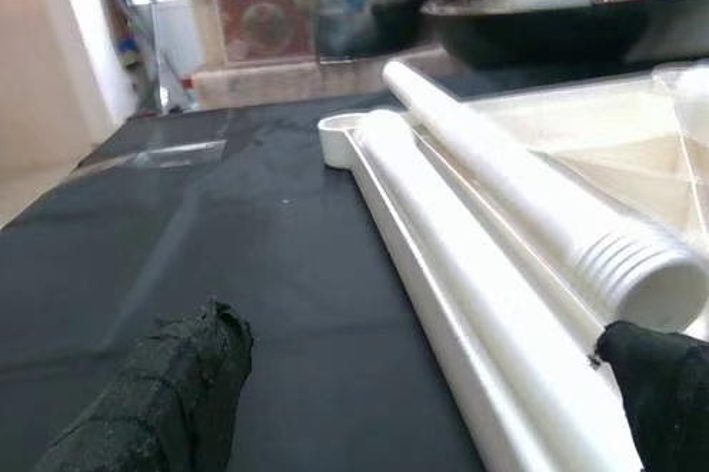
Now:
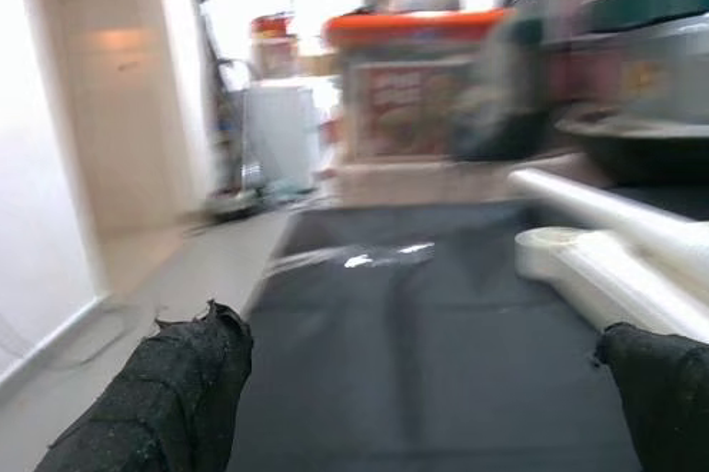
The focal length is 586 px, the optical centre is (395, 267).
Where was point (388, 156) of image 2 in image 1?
[256, 59]
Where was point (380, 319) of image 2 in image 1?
[140, 219]
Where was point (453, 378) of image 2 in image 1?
[178, 271]
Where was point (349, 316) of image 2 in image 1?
[109, 219]
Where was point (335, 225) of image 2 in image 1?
[158, 130]
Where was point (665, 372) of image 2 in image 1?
on the gripper
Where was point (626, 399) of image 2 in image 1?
on the gripper
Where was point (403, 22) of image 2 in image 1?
out of view
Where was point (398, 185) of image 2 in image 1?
[268, 88]
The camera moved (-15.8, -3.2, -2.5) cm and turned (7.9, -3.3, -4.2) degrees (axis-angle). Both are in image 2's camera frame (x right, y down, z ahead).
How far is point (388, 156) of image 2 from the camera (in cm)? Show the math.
Match in image 1: (256, 59)
Lens distortion: small
With the camera's turn undone = (256, 59) rotated by (-7.9, 3.3, 4.2) degrees = (308, 140)
Shift in x = 308 − 388 = -80 px
Pixels from centre = 308 − 395 = -87 px
Depth = (focal length × move right − pixels from centre × move ahead) / shift = (586 × (-15.8) − (-87) × (-2.5)) / (-80) = (-9258.8 − 217.5) / (-80) = -9476.3 / (-80) = 118.5 cm
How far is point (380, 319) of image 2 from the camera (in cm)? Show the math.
Match in image 1: (140, 219)
Lens distortion: small
With the camera's turn undone = (140, 219) rotated by (-7.9, 3.3, 4.2) degrees = (181, 283)
Shift in x = 181 − 380 = -199 px
Pixels from centre = 181 − 395 = -214 px
Depth = (focal length × move right − pixels from centre × move ahead) / shift = (586 × (-15.8) − (-214) × (-2.5)) / (-199) = (-9258.8 − 535) / (-199) = -9793.8 / (-199) = 49.2 cm
